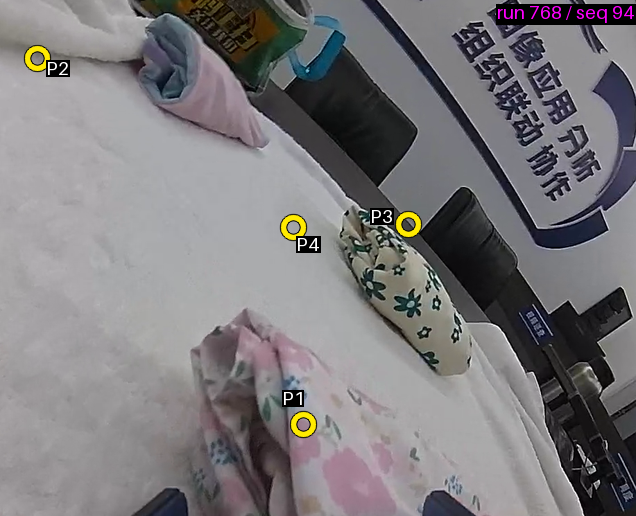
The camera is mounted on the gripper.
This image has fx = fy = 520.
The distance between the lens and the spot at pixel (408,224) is 47 inches.
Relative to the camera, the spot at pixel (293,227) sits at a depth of 18 inches.
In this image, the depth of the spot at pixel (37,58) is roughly 11 inches.
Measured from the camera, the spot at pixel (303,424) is 5 inches away.
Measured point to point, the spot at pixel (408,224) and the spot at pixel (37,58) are 39 inches apart.
